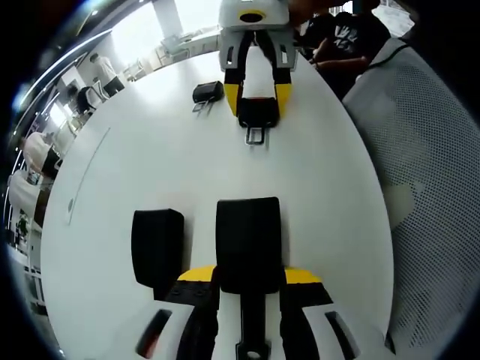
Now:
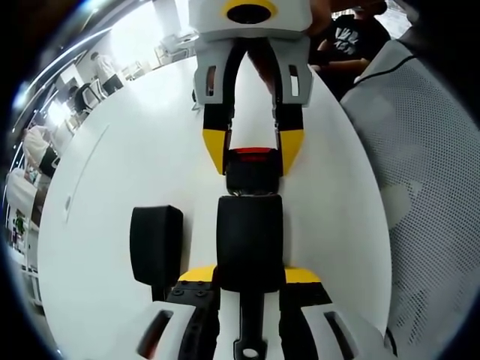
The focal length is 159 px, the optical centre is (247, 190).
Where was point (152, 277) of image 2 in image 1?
[154, 279]
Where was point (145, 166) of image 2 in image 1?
[146, 170]
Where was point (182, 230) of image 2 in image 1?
[183, 233]
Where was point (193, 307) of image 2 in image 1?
on the gripper
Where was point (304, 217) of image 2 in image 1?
[302, 219]
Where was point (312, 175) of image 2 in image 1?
[310, 177]
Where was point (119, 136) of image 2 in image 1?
[121, 140]
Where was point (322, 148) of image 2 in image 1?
[320, 149]
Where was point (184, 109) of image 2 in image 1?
[184, 111]
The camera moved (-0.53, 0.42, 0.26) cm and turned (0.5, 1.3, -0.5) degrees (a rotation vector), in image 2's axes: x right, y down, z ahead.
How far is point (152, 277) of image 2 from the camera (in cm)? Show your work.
In image 1: (154, 279)
Lens distortion: too large to triangulate
Estimated depth ≈ 10.0 cm
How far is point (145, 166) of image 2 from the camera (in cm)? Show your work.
In image 1: (146, 170)
Lens distortion: too large to triangulate
Estimated depth ≈ 17.6 cm
